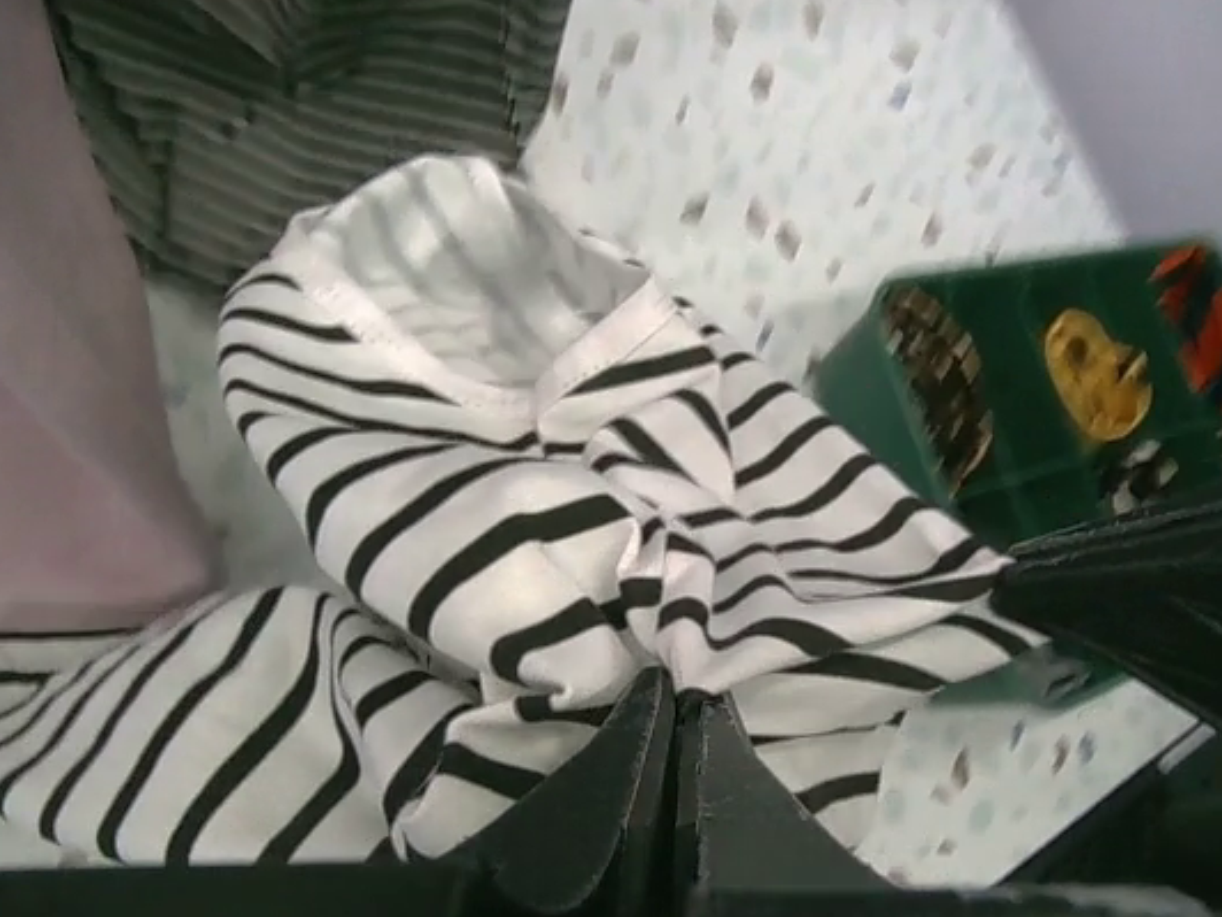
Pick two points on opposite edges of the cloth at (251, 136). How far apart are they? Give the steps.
Actual span: about 18.0 cm
Opposite edges: (90, 136), (527, 136)
Apparent span = 527 - 90 = 437 px
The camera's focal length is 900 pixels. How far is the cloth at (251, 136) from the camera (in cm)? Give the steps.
Depth = focal length * actual span / apparent span = 900 * 18.0 / 437 = 37.1 cm
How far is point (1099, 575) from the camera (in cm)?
19.5
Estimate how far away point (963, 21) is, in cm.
66.9
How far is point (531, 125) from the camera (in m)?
0.356
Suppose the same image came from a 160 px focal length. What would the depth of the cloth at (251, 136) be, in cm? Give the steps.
Depth = focal length * actual span / apparent span = 160 * 18.0 / 437 = 6.6 cm
